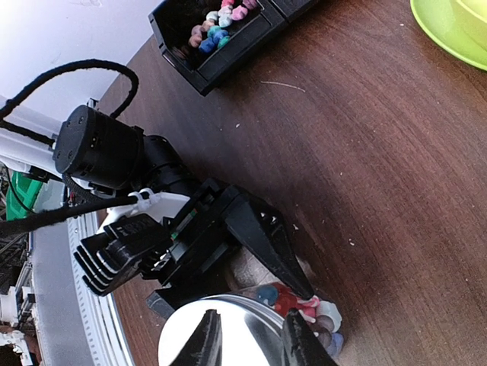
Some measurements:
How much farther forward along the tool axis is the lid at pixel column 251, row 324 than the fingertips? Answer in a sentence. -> Moving straight along its axis, the tool tip reaches the level of the lid at pixel column 251, row 324 after 0.5 centimetres.
